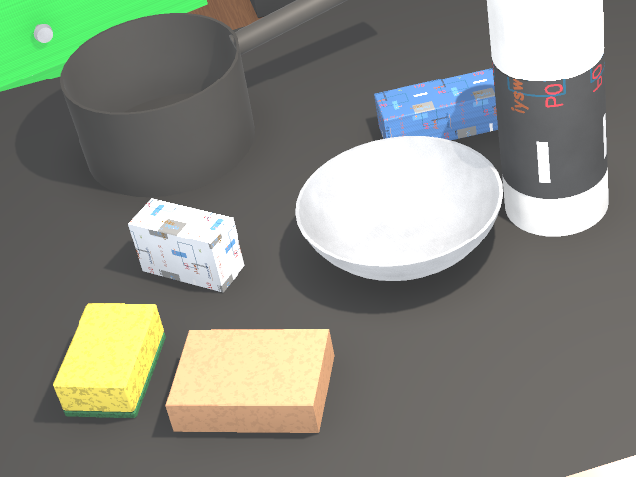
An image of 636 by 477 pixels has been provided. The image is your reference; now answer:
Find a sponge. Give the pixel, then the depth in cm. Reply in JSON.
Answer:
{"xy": [109, 361], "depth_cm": 108.6}

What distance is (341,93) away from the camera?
1.388 meters

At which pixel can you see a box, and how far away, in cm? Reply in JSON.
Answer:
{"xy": [251, 381], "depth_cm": 105.6}

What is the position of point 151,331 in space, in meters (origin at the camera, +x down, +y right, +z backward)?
(0.074, -0.132, -1.119)

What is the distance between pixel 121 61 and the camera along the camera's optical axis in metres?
1.386

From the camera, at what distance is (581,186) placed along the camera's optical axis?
1.146 m

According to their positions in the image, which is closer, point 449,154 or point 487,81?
point 449,154

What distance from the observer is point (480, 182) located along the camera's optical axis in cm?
119.2

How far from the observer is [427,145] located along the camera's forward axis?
1224 mm

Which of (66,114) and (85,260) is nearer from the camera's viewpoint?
(85,260)

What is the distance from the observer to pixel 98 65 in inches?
53.96

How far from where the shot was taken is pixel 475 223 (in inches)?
46.43

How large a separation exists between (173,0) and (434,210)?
1037 millimetres

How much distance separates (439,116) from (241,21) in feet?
7.161

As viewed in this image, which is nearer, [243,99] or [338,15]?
[243,99]

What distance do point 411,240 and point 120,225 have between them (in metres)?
0.273

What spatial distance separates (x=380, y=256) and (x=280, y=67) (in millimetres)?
334

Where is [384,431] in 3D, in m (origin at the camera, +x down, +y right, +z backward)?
(0.142, 0.049, -1.037)

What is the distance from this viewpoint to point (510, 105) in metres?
1.111
